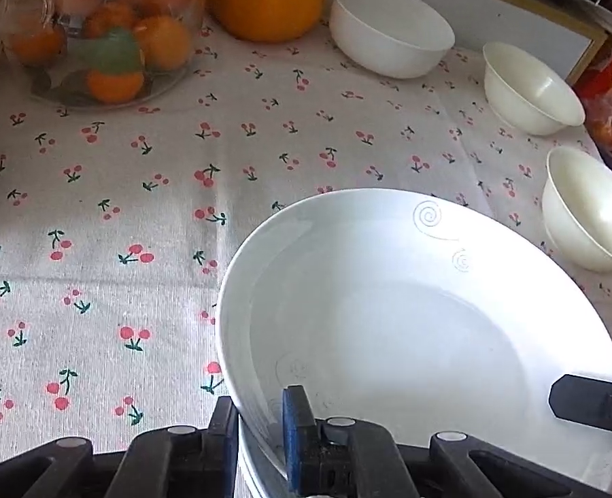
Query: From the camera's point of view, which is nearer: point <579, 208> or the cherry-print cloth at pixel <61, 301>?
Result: Looks like the cherry-print cloth at pixel <61, 301>.
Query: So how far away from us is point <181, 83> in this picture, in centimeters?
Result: 31.9 cm, roughly.
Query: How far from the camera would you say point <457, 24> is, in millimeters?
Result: Estimated at 489 mm.
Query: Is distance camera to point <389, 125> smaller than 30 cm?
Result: No
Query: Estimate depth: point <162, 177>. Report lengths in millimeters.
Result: That's 270 mm.
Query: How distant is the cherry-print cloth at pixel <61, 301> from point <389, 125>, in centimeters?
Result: That's roughly 25.9 cm.
